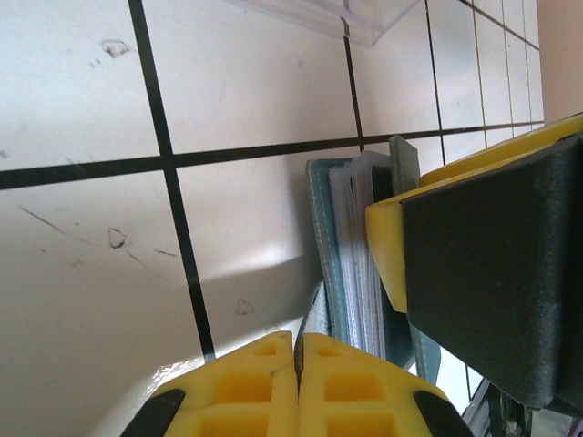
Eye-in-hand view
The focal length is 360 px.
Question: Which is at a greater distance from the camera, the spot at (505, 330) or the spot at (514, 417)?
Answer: The spot at (514, 417) is the farther one.

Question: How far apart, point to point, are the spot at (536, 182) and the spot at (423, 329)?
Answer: approx 52 millimetres

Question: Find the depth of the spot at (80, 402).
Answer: It's roughly 83 millimetres from the lens.

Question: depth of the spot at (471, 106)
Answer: The camera is 288 millimetres from the spot at (471, 106).

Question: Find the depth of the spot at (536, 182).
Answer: 68 millimetres, roughly.

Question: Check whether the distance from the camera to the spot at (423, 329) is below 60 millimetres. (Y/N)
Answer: N

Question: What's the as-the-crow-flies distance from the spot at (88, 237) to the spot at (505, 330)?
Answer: It's about 99 millimetres.

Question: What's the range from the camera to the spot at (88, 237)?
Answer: About 86 millimetres from the camera.

